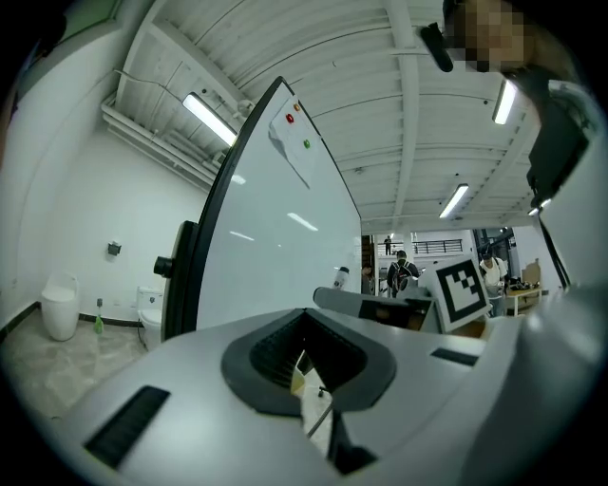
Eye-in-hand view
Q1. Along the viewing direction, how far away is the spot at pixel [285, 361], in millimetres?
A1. About 80 millimetres from the camera.

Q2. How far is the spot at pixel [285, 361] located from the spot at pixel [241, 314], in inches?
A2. Close to 5.9 inches.

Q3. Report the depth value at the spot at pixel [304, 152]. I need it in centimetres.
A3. Around 40.7 centimetres.

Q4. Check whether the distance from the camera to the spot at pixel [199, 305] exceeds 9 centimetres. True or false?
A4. True

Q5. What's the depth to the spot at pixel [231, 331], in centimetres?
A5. Roughly 6.6 centimetres.

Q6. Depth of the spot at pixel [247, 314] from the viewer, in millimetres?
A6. Estimated at 208 millimetres.

